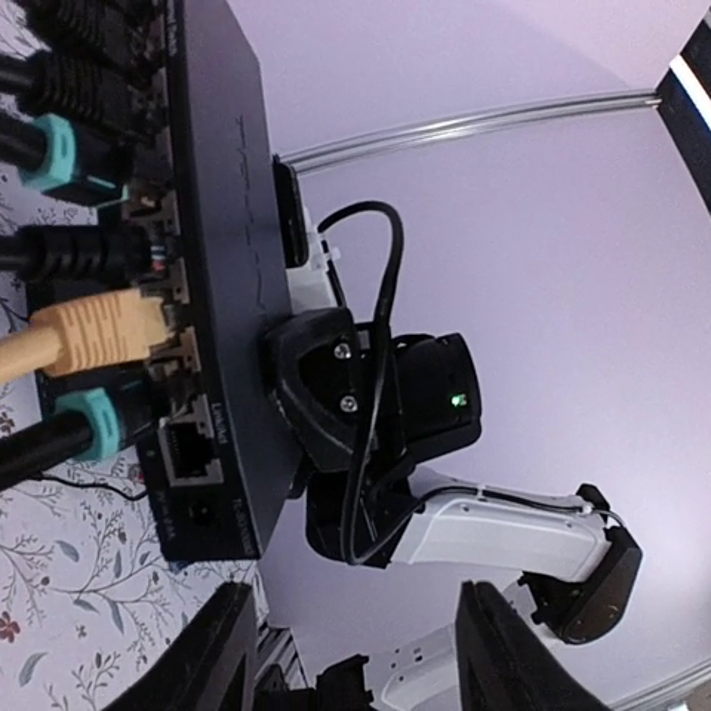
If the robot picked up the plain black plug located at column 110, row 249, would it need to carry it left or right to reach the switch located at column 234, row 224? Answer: right
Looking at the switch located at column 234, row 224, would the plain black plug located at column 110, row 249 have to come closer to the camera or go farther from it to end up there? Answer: farther
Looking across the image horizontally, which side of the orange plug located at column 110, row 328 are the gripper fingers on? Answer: right
